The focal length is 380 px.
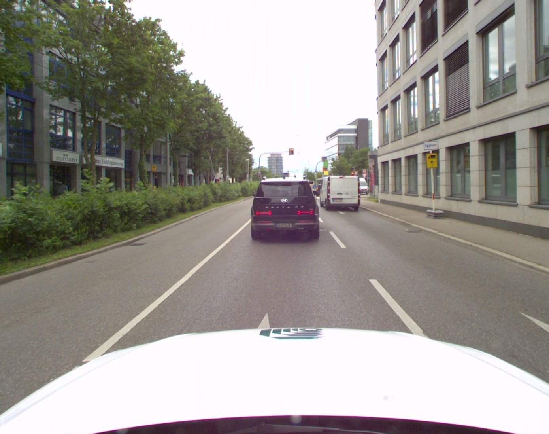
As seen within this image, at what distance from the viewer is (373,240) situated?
10321 mm

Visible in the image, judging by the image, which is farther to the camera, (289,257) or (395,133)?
(395,133)

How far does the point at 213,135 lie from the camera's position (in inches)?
1709

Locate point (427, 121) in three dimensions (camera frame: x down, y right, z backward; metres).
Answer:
(-4.46, 7.26, -17.59)

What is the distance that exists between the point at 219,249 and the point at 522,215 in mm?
8158

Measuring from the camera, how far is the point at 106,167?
32267mm

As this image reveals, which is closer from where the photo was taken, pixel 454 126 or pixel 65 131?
pixel 454 126

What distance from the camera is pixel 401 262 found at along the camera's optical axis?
24.0 feet

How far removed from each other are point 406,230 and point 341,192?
804 centimetres

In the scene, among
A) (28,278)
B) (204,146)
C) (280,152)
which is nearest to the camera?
(28,278)

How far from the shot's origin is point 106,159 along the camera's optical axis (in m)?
31.8

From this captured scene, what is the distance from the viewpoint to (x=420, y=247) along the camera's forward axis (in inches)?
359

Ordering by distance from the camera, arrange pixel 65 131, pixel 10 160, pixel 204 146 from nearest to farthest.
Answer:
pixel 10 160 < pixel 65 131 < pixel 204 146

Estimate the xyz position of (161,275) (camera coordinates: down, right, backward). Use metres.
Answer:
(0.99, -1.98, -6.95)

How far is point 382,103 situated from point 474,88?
12.8 metres

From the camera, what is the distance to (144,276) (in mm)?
6982

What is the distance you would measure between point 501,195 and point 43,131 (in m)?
25.1

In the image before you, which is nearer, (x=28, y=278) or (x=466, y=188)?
(x=28, y=278)

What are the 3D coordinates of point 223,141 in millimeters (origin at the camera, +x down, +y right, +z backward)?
(-10230, -6808, -51832)

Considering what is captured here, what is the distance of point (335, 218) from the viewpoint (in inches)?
658

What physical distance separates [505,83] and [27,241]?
48.0ft

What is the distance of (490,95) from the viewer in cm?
1224

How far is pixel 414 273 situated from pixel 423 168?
1264cm
